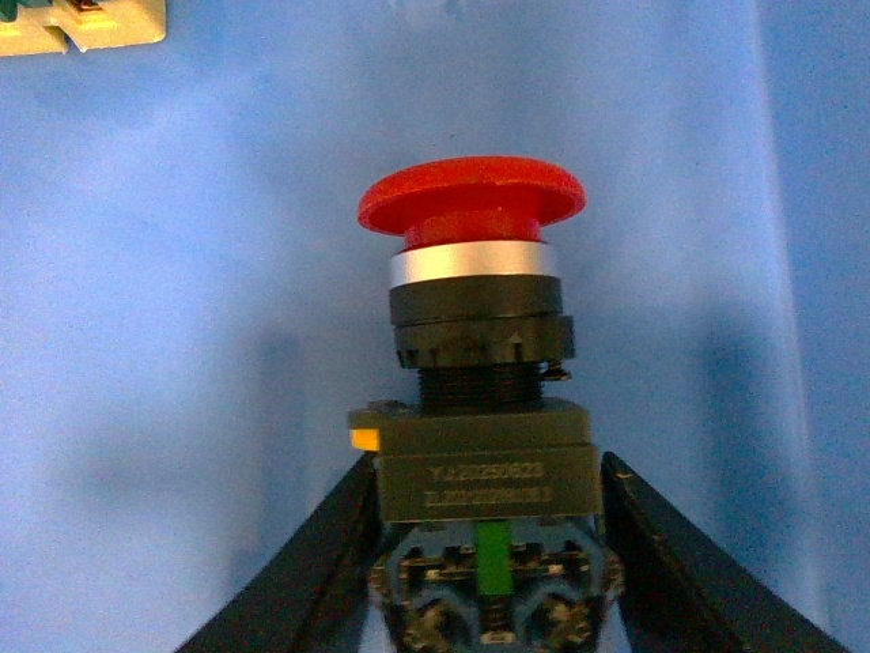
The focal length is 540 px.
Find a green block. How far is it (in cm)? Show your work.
Pixel: (494, 533)
Opposite edges: (492, 521), (495, 594)
Size in the image = √((495 - 492)² + (594 - 521)²) = 73 px
True size ≈ 1.0 cm
Distance = focal length · true size / size in the image = 540 · 1.0 / 73 = 7.4 cm
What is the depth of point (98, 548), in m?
0.11
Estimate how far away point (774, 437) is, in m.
0.11
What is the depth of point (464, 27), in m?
0.12
